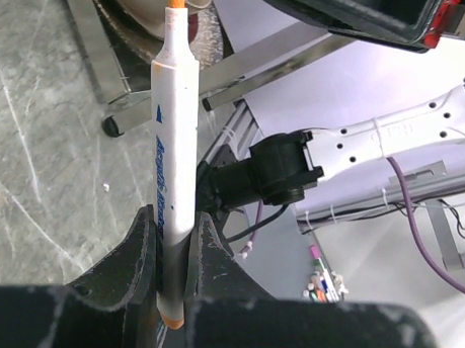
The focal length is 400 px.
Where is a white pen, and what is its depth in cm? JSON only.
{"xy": [174, 66], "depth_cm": 9.7}
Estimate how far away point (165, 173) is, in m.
0.110
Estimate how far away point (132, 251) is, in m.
0.099
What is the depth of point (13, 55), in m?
0.343
